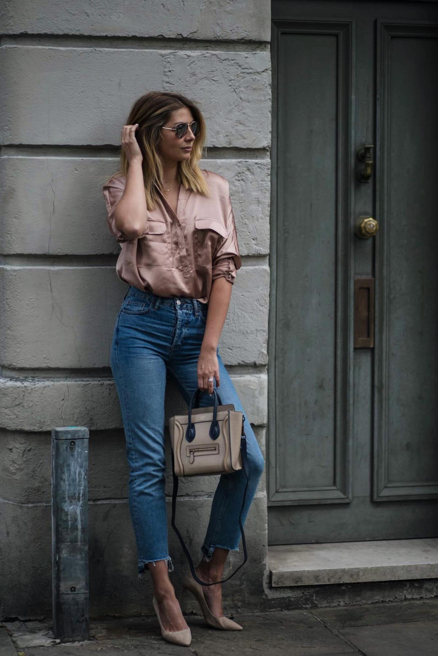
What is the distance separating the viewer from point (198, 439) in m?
6.68

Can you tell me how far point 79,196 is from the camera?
7504mm

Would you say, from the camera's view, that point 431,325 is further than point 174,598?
Yes

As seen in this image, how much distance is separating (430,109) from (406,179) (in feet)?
1.29

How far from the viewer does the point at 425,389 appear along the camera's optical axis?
8.90 metres

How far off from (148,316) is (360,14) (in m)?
2.38

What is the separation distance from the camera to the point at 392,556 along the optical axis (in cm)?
832

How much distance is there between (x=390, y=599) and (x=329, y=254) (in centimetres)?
183

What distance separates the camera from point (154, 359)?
7.05 metres

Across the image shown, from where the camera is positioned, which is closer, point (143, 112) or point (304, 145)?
point (143, 112)

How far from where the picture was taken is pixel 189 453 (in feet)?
21.9

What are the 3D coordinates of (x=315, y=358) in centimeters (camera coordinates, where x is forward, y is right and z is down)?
(867, 51, 16)

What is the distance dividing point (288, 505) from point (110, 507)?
1319 millimetres

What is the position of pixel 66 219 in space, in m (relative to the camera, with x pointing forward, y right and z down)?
(7.50, -0.70, -0.50)

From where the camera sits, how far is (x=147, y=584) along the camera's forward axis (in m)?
7.72

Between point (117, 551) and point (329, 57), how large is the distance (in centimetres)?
278

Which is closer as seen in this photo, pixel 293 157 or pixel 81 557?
pixel 81 557

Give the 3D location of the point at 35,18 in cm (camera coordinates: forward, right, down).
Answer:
(732, -82, -139)

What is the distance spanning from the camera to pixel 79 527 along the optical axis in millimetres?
6965

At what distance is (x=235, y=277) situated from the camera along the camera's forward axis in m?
7.39

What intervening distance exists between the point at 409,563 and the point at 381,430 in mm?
906
